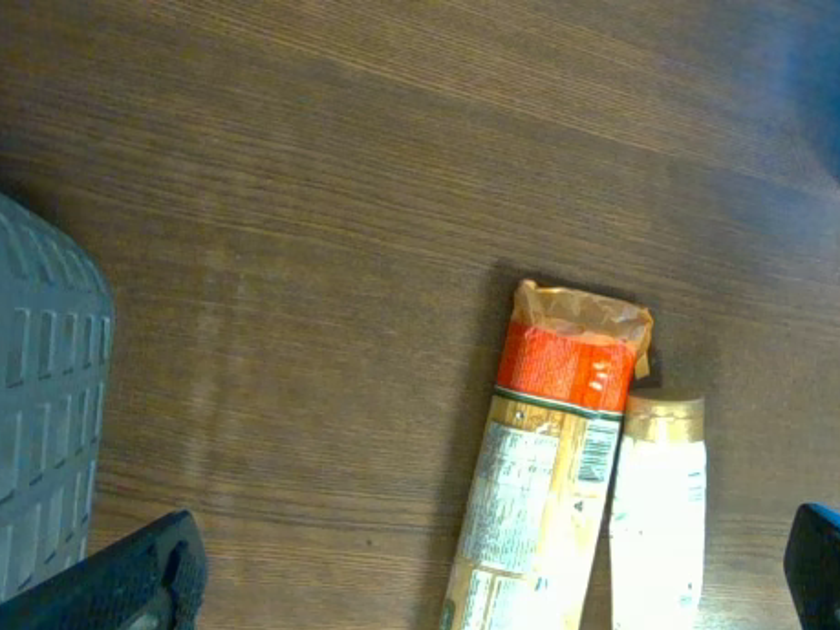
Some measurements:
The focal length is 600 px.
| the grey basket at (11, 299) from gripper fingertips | 185 mm |
